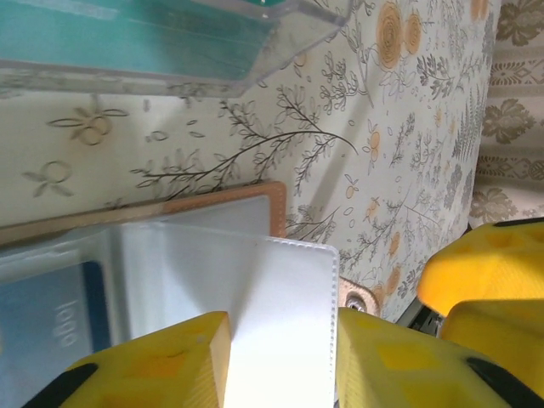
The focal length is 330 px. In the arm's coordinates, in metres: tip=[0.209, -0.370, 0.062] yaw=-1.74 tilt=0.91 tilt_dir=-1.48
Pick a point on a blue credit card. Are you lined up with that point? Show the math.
Blue credit card: at (53, 310)
Where the gripper would land if lowered straight down: (281, 325)
Gap right in the picture ≈ -0.044 m
Gap up in the picture ≈ 0.014 m
Picture right, in the arm's axes = (cos(yaw), sin(yaw)) = (cos(-1.74), sin(-1.74)) = (-0.168, -0.986)
Picture up, in the arm's axes = (-sin(yaw), cos(yaw)) = (0.986, -0.168)
Move = gap right × picture right + gap up × picture up = -0.044 × (-0.168, -0.986) + 0.014 × (0.986, -0.168) = (0.021, 0.041) m
New position = tip + move = (0.209, -0.370) + (0.021, 0.041) = (0.230, -0.329) m
Distance to move = √(0.021² + 0.041²) = 0.046 m
Lined up (within 0.02 m)? 0.046 ≥ 0.02, so no
